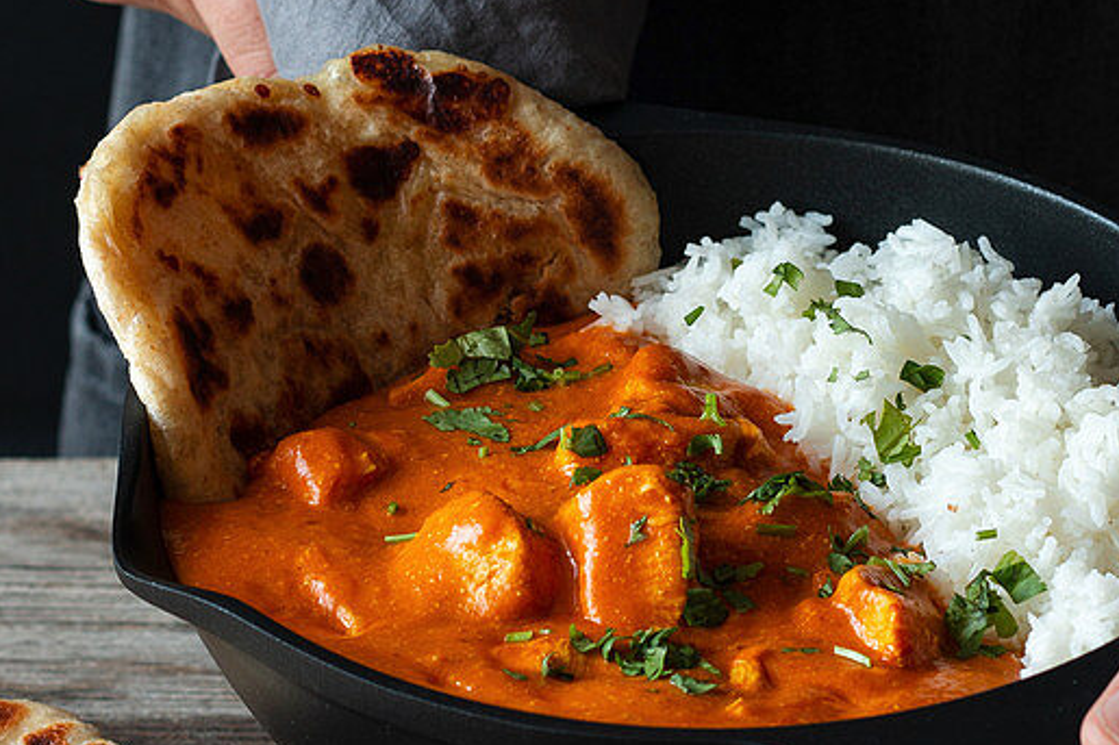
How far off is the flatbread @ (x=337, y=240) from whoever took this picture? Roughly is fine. 899 mm.
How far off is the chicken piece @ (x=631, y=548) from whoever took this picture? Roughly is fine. 780 mm.
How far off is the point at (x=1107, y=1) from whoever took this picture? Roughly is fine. 1190 mm.
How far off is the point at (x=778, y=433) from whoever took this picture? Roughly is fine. 874 mm.
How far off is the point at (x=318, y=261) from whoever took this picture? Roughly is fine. 892 mm.
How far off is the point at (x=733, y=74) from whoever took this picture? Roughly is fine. 1187 mm.
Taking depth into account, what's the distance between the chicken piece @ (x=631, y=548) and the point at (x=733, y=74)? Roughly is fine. 427 mm.
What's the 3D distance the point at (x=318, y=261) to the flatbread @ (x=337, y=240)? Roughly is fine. 10 mm.
